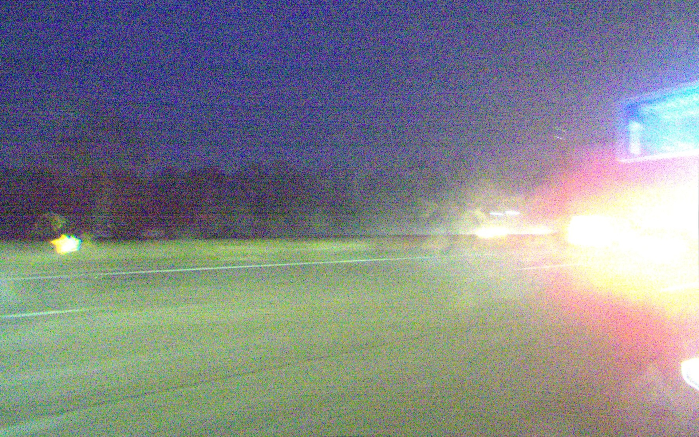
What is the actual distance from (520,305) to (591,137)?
71.7 ft

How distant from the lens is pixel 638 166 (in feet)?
68.3

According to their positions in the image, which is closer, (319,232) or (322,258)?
(322,258)

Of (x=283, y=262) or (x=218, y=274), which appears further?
(x=283, y=262)

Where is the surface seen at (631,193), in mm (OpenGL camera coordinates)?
(16405, 1535, -21094)

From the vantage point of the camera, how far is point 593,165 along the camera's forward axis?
21.3 metres

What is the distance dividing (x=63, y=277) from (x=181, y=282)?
10.1 feet

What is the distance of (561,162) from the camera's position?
2476 cm

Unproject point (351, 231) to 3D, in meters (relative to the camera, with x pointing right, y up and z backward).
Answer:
(-0.03, -0.47, -17.30)

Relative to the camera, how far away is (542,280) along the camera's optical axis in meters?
9.04

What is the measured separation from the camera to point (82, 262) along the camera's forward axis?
31.1 feet

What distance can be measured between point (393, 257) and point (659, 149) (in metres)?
17.6

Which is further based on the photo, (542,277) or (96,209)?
(96,209)

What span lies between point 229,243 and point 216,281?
12.8 feet

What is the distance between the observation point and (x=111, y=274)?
334 inches

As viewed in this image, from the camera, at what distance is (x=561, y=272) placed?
10585 millimetres

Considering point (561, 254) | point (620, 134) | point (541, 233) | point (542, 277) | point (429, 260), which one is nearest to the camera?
point (542, 277)

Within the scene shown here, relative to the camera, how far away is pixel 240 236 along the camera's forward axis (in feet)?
38.9

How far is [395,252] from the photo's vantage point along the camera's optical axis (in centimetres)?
1494

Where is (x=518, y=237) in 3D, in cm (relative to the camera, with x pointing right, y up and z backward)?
(941, -89, -2022)

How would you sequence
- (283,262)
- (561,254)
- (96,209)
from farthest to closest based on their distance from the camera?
(96,209), (561,254), (283,262)

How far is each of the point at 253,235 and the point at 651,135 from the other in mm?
22263

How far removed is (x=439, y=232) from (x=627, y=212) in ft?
37.4
